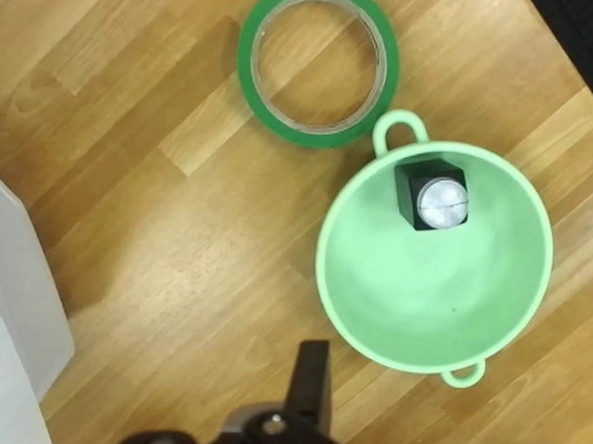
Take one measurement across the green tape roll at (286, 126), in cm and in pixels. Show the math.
Physical size ≈ 9.8 cm
Edges: (237, 62), (398, 62)
Apparent size = 398 - 237 = 161 px
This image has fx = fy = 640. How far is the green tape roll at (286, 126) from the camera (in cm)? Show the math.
Distance = focal length × physical size / apparent size = 640 × 9.8 / 161 = 39.0 cm
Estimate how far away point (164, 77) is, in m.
0.40
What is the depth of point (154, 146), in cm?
41.3
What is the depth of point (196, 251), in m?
0.44
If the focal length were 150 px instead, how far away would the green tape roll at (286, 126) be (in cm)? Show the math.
Distance = focal length × physical size / apparent size = 150 × 9.8 / 161 = 9.1 cm
